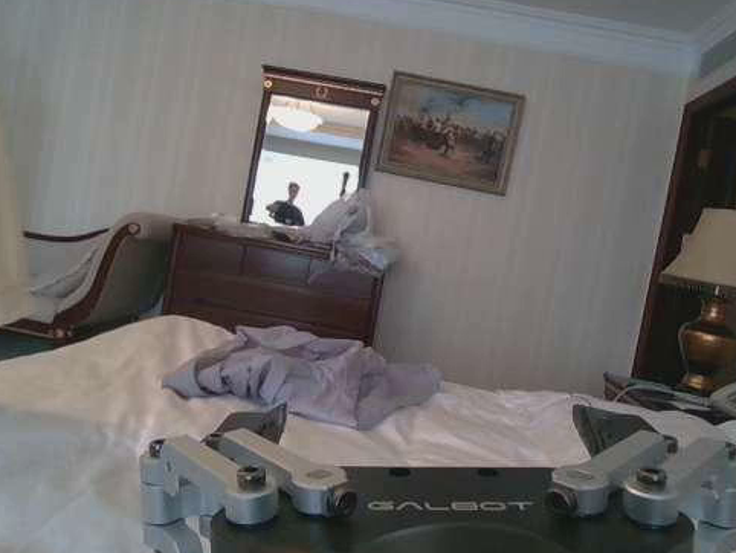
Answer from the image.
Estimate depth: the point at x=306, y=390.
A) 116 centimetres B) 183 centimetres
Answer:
A
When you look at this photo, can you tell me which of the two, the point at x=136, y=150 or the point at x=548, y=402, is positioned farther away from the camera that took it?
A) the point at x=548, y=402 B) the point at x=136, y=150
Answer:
B
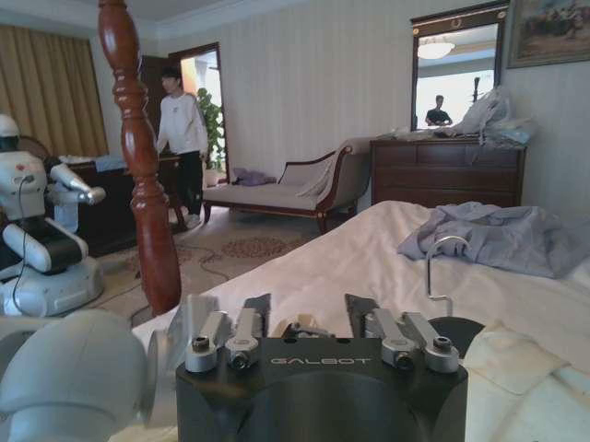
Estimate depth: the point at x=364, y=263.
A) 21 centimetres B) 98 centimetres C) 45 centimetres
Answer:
B
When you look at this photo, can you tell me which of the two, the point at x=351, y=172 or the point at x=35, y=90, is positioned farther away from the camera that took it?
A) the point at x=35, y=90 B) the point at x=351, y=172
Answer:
A
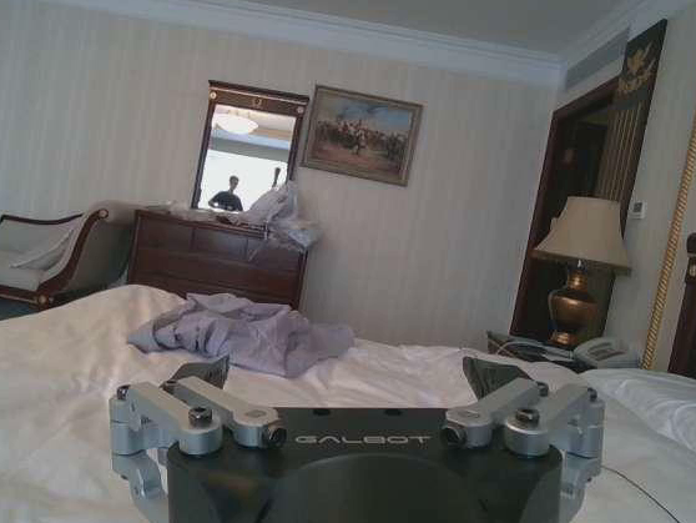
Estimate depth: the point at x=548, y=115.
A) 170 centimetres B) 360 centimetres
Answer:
B
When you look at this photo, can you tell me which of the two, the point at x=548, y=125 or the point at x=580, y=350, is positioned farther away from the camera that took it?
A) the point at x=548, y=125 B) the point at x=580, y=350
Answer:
A
